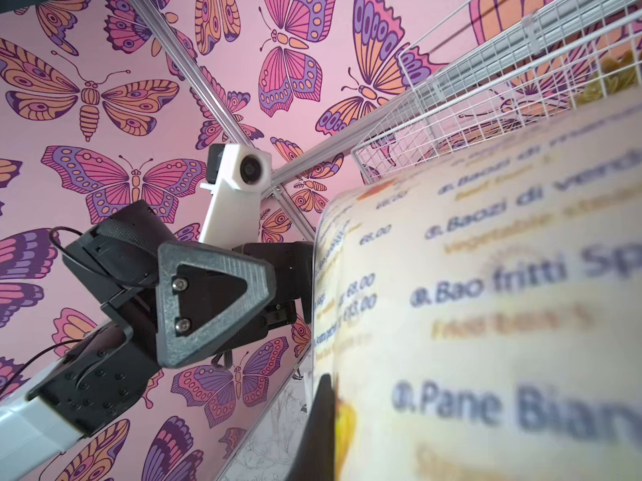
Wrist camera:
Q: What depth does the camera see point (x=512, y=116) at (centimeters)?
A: I'd say 32.7 centimeters.
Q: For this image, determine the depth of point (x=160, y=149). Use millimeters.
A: That's 664 millimeters.
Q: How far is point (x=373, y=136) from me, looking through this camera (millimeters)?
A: The depth is 432 millimeters.
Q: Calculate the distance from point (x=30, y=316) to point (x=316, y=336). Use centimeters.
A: Straight line: 70.1 centimeters.
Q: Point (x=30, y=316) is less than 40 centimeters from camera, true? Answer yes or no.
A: no
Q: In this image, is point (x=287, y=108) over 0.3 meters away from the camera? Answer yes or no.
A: yes
